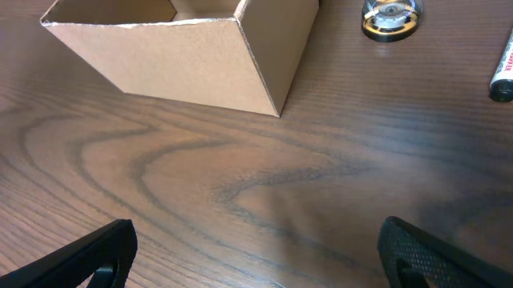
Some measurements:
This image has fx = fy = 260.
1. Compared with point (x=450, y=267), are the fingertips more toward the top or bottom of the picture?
top
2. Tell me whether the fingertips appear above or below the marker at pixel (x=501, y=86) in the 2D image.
below
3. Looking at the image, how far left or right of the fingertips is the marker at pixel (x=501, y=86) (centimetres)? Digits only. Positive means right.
+15.8
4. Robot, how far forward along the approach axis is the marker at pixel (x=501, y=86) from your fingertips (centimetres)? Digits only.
9.5
